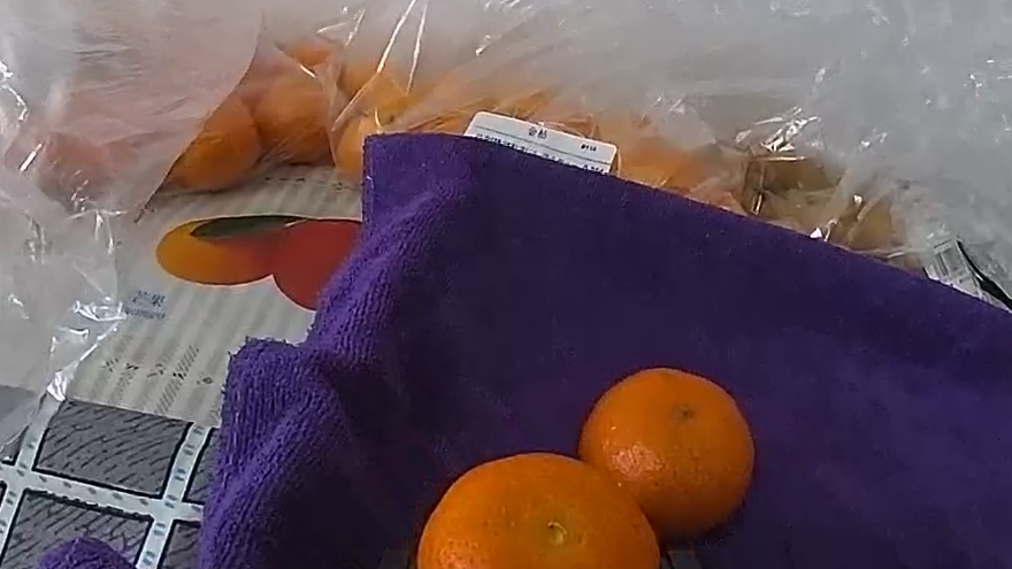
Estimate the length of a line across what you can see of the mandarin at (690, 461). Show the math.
Real span ≈ 4.1 cm
Edges: (612, 385), (738, 508)
Span in pixels = √((738 - 612)² + (508 - 385)²) = 176 px
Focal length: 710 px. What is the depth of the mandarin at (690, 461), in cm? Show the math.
Distance = focal length × real span / span in pixels = 710 × 4.1 / 176 = 16.5 cm
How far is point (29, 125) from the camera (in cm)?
16.8
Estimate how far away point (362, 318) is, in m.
0.15
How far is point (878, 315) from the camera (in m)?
0.23
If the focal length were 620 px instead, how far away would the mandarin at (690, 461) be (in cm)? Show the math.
Distance = focal length × real span / span in pixels = 620 × 4.1 / 176 = 14.4 cm
